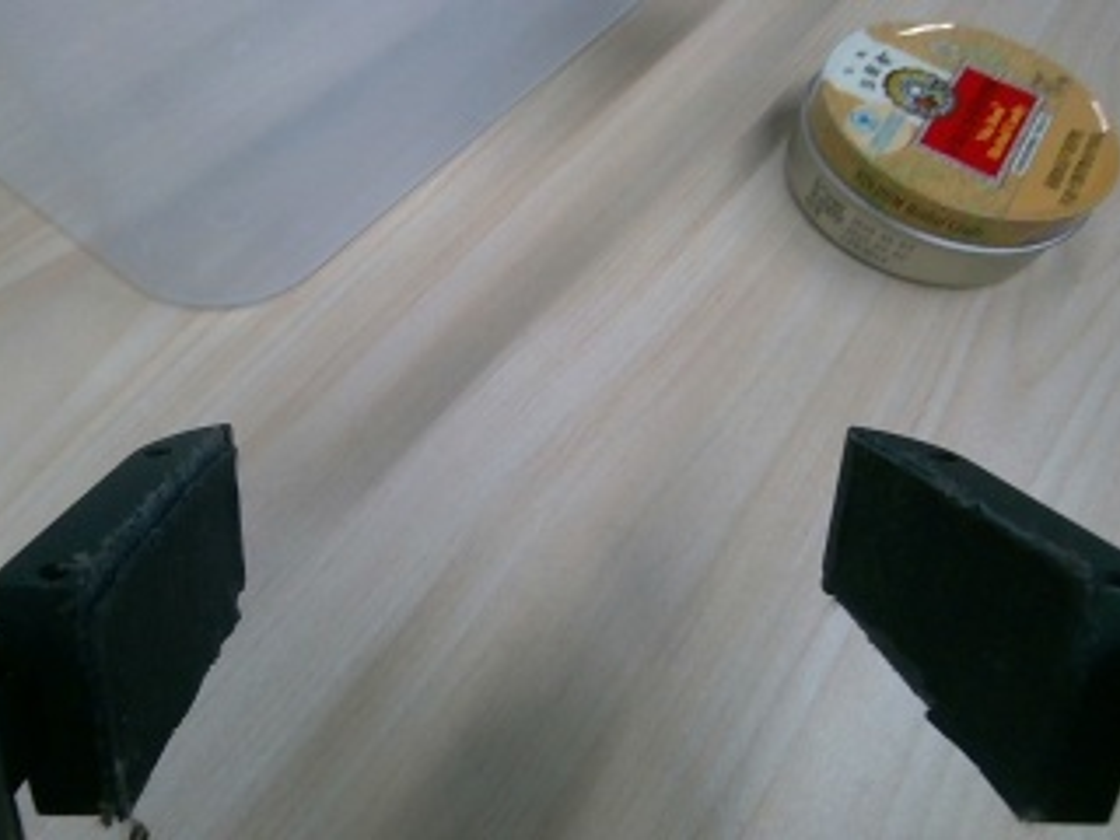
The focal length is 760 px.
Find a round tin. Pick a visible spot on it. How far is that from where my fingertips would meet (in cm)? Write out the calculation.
Where the fingertips would meet: at (534, 471), depth ~ 11.4 cm
Round tin: at (957, 155), depth ~ 17.1 cm
Forward = object depth - fingertip depth = 17.1 - 11.4 = 5.7 cm
Right of the fingertips ~ 10.1 cm
Down from the fingertips ~ -6.8 cm
Distance = sqrt(forward**2 + right**2 + down**2) = sqrt(5.7**2 + 10.1**2 + (-6.8)**2) = 13.4 cm
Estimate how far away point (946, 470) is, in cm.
8.0
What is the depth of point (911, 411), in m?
0.17
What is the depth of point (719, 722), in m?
0.14
